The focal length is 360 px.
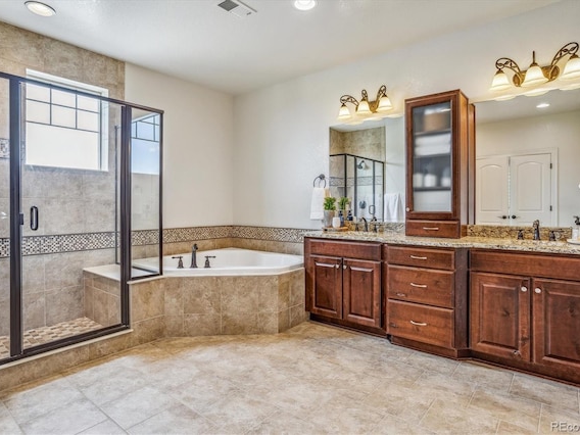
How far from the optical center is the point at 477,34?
3.06 meters

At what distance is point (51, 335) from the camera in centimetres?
287

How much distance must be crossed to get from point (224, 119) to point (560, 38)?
11.7ft

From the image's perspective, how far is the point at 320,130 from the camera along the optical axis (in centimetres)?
405

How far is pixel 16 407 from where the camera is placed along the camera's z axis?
2.10 metres

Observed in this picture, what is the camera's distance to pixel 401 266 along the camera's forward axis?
2.97 meters

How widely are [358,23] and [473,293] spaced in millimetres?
2324

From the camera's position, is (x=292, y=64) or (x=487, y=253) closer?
(x=487, y=253)

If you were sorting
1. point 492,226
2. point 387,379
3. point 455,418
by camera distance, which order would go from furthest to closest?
1. point 492,226
2. point 387,379
3. point 455,418

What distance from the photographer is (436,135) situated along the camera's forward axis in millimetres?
3119

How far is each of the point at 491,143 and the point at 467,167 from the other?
27cm

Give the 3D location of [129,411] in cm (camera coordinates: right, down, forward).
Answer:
(-92, 111, 207)

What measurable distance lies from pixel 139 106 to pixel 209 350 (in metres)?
2.18

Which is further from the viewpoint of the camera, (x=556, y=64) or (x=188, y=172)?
(x=188, y=172)

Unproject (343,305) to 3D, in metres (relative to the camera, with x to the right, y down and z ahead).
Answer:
(0.50, 0.83, 3.38)

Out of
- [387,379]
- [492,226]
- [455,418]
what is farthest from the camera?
[492,226]

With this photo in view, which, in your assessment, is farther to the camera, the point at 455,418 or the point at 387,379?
the point at 387,379

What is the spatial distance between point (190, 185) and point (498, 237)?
329 cm

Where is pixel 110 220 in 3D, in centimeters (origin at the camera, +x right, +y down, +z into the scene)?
(-169, 2, 340)

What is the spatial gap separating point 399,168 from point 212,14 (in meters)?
2.11

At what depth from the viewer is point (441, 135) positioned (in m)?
3.09

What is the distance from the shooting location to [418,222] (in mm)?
3205

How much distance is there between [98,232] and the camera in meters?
3.48
